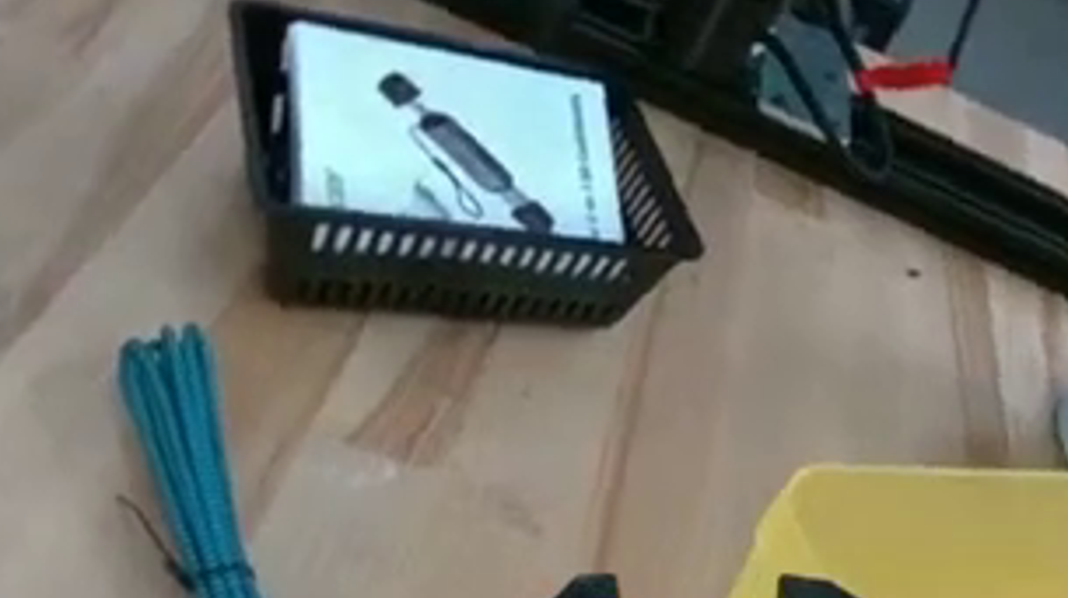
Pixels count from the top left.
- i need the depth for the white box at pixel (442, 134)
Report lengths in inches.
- 15.3 inches.
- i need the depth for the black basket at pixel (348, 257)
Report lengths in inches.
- 14.3 inches.
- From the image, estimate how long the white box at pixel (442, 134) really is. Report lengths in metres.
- 0.119 metres.
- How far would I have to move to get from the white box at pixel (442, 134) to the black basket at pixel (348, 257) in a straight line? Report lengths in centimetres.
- 5.8 centimetres.
